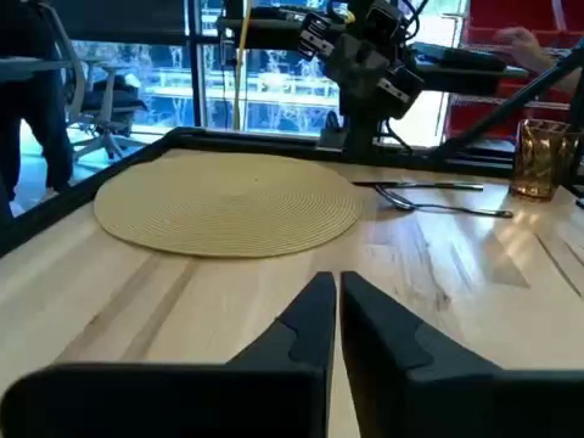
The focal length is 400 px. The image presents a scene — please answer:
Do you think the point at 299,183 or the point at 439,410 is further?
the point at 299,183

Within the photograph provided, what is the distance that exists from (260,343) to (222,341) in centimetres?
23.8

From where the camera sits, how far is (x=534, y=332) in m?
0.304

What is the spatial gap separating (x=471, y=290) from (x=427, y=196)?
0.682 feet

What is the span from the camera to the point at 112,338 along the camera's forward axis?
0.285 meters

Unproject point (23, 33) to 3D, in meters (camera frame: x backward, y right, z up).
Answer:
(-1.180, -0.794, 0.550)

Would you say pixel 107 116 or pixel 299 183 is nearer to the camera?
pixel 299 183

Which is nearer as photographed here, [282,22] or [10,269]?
[10,269]

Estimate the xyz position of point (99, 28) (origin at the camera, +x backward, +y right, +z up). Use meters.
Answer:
(-1.908, -0.925, 0.915)

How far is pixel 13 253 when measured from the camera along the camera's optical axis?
376mm

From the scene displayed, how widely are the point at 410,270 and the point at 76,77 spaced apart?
5.627 feet

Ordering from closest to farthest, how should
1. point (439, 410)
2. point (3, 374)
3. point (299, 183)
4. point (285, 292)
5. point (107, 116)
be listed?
point (439, 410) → point (3, 374) → point (285, 292) → point (299, 183) → point (107, 116)

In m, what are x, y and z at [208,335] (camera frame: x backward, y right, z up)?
(-0.292, -0.061, -0.086)

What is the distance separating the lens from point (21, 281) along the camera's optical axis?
0.339 meters

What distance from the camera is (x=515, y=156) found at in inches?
21.66

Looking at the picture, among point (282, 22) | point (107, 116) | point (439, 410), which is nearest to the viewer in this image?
point (439, 410)

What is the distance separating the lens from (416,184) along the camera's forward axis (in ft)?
1.883

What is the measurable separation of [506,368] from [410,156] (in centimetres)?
41.5

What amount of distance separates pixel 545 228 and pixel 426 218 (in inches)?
5.63

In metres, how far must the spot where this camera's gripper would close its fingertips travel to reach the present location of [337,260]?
0.281

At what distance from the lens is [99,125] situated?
6.352 feet

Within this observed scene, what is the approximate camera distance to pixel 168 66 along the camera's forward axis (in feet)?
7.650

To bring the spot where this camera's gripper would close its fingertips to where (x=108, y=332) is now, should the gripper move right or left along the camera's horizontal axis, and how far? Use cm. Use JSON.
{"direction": "left", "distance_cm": 14.7}

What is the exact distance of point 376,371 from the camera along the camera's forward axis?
69 millimetres

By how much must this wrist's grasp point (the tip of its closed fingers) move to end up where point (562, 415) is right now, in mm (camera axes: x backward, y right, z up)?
(75, 11, 3)

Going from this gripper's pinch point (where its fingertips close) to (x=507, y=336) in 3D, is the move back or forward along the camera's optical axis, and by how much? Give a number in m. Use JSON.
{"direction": "forward", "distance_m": 0.191}

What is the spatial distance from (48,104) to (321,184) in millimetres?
1182
